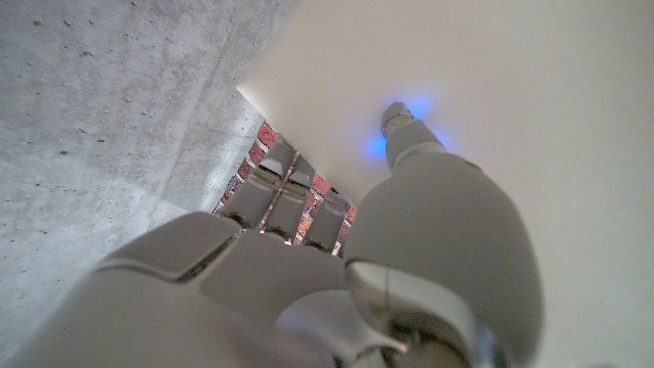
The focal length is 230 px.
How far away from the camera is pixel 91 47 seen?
37.1cm

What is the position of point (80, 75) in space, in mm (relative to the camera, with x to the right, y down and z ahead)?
(-419, -181, 380)

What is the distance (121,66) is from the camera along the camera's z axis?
0.415 meters

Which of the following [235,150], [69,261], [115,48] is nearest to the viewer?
[115,48]

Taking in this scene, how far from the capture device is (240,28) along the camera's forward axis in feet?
1.812

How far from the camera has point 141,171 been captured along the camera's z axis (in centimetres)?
57.2

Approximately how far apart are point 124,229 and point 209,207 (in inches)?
10.57

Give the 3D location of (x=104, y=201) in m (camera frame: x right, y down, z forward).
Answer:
(-0.541, 0.021, 0.543)

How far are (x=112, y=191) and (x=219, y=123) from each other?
300 mm

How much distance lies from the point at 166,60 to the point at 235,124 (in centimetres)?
27.7

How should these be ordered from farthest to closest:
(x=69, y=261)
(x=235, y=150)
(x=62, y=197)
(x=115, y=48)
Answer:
(x=235, y=150) > (x=69, y=261) > (x=62, y=197) > (x=115, y=48)

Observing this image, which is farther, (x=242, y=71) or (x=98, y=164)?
(x=242, y=71)

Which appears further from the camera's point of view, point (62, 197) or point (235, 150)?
point (235, 150)

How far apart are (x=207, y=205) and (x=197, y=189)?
11.4cm

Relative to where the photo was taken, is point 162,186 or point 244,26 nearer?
point 244,26

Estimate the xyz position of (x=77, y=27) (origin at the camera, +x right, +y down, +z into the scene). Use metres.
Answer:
(-0.385, -0.231, 0.345)

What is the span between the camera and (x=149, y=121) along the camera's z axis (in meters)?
0.514

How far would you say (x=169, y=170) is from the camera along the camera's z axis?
64.0cm

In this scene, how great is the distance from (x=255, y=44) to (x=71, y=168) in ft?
1.572

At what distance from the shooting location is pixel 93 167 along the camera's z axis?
1.574 ft

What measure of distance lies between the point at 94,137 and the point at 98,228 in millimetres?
251

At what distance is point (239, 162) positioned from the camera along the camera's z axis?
0.795 m

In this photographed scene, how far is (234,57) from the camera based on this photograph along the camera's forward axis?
0.586 meters
